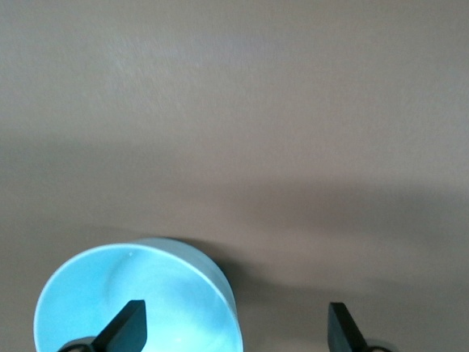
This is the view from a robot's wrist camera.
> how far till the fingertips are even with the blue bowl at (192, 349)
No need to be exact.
0.04 metres.
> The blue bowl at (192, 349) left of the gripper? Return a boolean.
True
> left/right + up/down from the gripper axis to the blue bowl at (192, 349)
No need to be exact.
0.03 metres to the left, 0.05 metres down.
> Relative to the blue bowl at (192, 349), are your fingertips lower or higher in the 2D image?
Higher.
